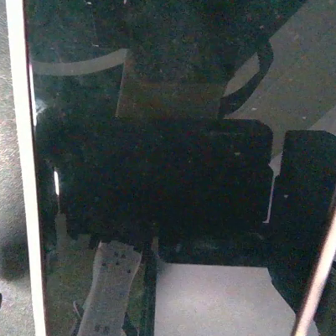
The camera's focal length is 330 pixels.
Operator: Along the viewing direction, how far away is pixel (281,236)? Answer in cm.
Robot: 8.3 cm.
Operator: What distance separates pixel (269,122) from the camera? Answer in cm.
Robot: 7.3 cm.
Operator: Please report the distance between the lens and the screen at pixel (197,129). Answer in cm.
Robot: 7.4 cm.
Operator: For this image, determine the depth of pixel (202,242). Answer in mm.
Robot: 84 mm.
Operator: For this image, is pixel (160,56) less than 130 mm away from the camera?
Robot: Yes.
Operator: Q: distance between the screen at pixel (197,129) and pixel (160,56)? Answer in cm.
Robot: 1.8 cm.
